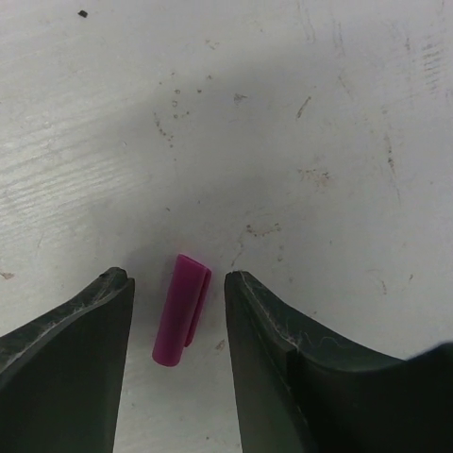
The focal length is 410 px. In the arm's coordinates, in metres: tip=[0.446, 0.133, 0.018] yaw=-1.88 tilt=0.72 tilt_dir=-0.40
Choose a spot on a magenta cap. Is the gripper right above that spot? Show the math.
Magenta cap: at (192, 274)
Where the gripper would land: (177, 274)
Gap right in the picture ≈ 0.006 m
Gap up in the picture ≈ 0.000 m
Picture right, in the arm's axes = (cos(yaw), sin(yaw)) = (cos(-1.88), sin(-1.88)) = (-0.304, -0.953)
Picture up, in the arm's axes = (-sin(yaw), cos(yaw)) = (0.953, -0.304)
Move = gap right * picture right + gap up * picture up = 0.006 * (-0.304, -0.953) + 0.000 * (0.953, -0.304) = (-0.002, -0.006) m
Goal = tip + move = (0.446, 0.133) + (-0.002, -0.006) = (0.444, 0.127) m
Length of the move = sqrt((-0.002)^2 + (-0.006)^2) = 0.006 m
Lined up (within 0.02 m)? 0.006 < 0.02, so yes
